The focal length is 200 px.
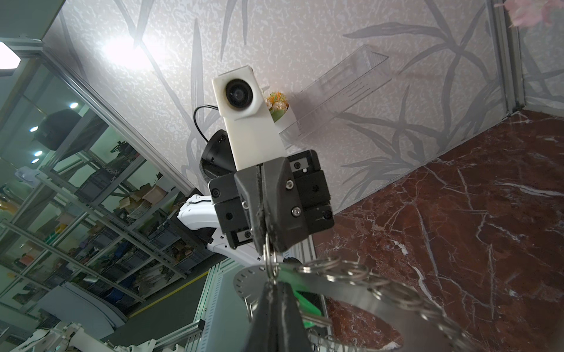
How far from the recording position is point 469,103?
0.612m

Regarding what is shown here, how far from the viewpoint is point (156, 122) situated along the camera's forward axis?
0.653 metres

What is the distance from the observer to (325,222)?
0.173 metres

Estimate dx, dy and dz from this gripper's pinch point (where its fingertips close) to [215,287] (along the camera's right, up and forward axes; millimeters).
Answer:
(-270, -414, 800)

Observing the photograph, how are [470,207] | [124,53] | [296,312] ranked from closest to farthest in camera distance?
[296,312] < [470,207] < [124,53]

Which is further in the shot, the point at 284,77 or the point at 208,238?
the point at 284,77

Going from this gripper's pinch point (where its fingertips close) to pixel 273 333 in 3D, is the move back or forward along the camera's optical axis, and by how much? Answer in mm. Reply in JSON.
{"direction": "back", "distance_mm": 29}

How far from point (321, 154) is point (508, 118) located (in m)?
0.528

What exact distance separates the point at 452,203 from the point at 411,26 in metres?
0.447

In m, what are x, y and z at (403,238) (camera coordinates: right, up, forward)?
(0.338, -0.152, 0.522)

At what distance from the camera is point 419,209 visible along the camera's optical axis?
54.8 cm

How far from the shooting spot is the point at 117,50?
1.821 feet

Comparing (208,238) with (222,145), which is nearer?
(222,145)

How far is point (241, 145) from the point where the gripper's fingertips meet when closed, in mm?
108

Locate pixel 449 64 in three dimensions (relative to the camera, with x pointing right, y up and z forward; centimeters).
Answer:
(49.7, 30.1, 56.6)

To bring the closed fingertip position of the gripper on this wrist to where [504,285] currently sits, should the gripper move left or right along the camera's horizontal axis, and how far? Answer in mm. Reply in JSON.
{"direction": "right", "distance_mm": 412}

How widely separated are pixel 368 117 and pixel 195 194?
567mm

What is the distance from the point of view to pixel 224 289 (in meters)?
0.848

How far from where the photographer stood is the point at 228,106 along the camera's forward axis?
0.514ft

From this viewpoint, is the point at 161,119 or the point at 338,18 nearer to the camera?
the point at 338,18

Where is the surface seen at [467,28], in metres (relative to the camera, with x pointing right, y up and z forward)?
(0.509, 0.369, 0.524)

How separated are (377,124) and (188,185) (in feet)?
2.315

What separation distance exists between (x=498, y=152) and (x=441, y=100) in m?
0.201

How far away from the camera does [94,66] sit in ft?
1.882

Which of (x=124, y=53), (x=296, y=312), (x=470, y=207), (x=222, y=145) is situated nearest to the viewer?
(x=296, y=312)

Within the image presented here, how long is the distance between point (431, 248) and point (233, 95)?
1.806 feet

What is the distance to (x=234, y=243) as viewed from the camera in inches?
7.23
